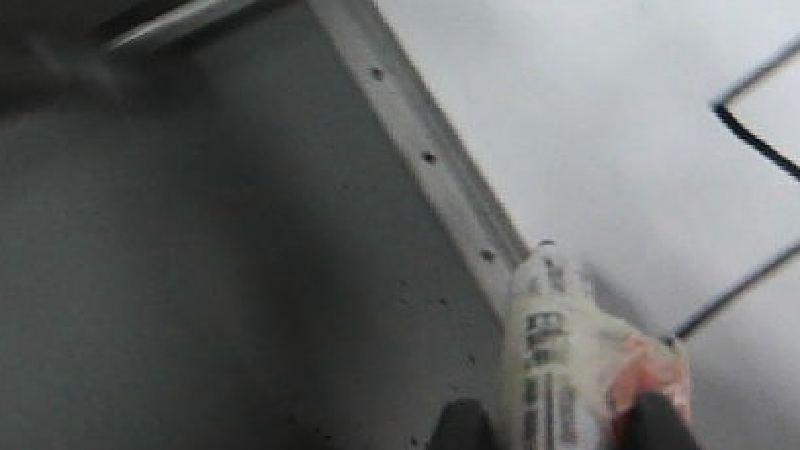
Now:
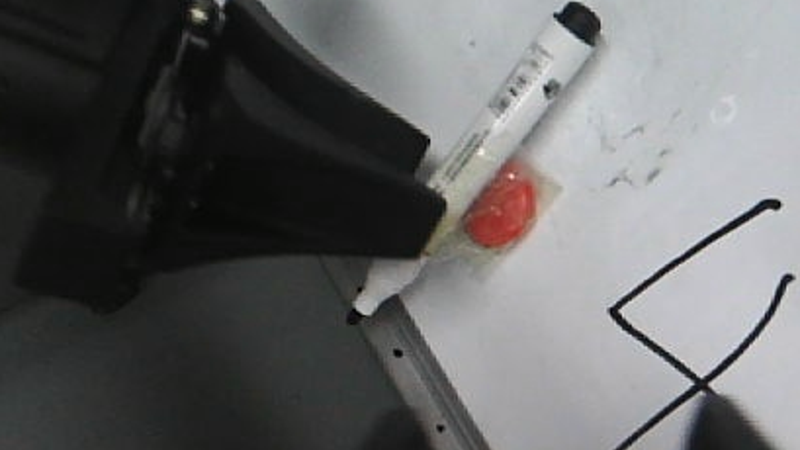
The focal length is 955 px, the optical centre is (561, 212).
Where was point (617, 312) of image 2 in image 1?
[725, 109]
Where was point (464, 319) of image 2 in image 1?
[511, 116]
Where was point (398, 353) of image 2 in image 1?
[429, 157]
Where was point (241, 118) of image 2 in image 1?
moved
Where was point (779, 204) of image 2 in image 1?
out of view
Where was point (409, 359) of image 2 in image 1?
[442, 162]
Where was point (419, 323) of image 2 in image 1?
[453, 121]
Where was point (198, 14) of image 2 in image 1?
moved
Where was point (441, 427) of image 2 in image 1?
[487, 254]
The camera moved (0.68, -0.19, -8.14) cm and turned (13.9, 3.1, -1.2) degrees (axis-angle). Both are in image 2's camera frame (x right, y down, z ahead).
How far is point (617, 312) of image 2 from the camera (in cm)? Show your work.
In image 1: (725, 109)
Lens distortion: small
With the camera's turn undone = (725, 109) rotated by (-13.9, -3.1, 1.2) degrees = (672, 345)
Shift in x = 672 - 617 = 55 px
Pixels from centre = 672 - 561 = 111 px
Depth = (focal length * move right - pixels from centre * move ahead) / shift = (955 * 0.68 - 111 * (-8.14)) / 55 = (649.4 - (-903.54)) / 55 = 1552.94 / 55 = 28.2 cm
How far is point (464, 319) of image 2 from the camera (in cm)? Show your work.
In image 1: (511, 116)
Lens distortion: small
With the camera's turn undone = (511, 116) rotated by (-13.9, -3.1, 1.2) degrees = (458, 347)
Shift in y = 347 - 319 = 28 px
Pixels from centre = 347 - 212 = 135 px
Depth = (focal length * move down - pixels from centre * move ahead) / shift = (955 * (-0.19) - 135 * (-8.14)) / 28 = (-181.45 - (-1098.9)) / 28 = 917.45 / 28 = 32.8 cm
